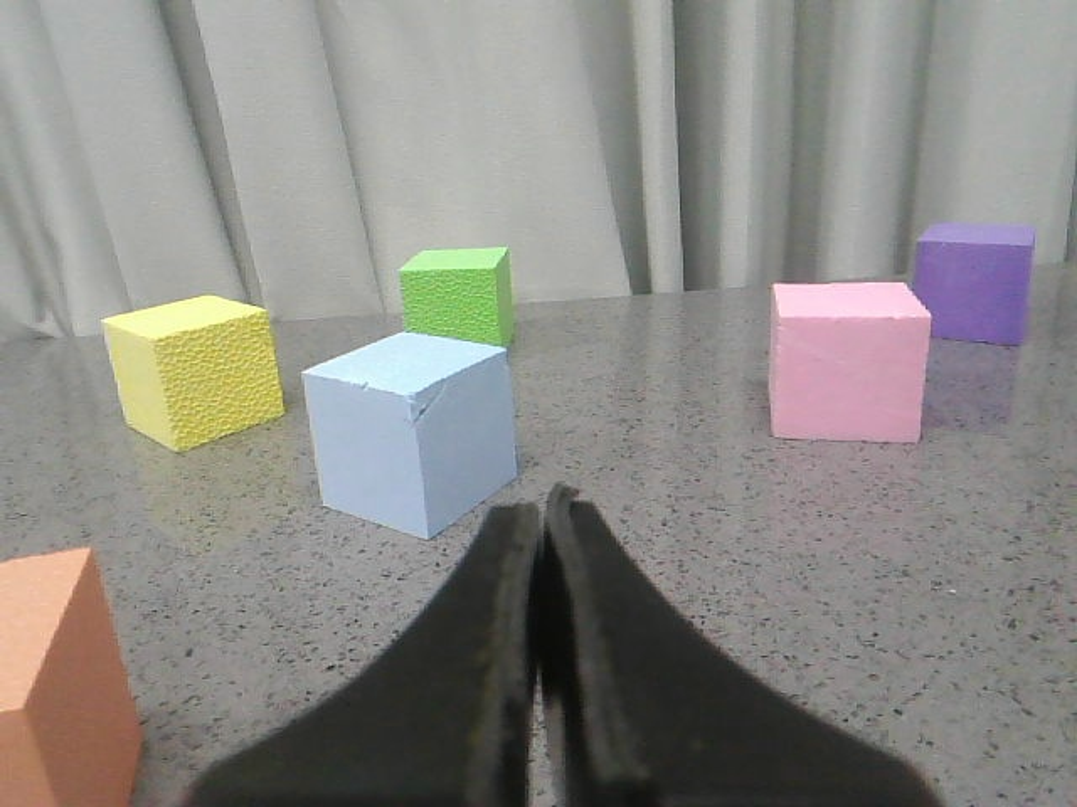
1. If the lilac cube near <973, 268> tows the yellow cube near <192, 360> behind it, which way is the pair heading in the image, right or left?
right
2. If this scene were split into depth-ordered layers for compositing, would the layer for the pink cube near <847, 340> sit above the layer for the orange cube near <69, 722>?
no
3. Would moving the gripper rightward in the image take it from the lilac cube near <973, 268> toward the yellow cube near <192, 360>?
no
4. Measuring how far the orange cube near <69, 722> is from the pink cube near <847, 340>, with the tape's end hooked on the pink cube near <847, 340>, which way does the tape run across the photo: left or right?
left
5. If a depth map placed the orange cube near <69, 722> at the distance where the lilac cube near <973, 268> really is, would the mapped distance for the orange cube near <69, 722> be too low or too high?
too high
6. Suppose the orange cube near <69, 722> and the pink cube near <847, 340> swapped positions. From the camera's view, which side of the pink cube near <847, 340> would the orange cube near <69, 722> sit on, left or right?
right
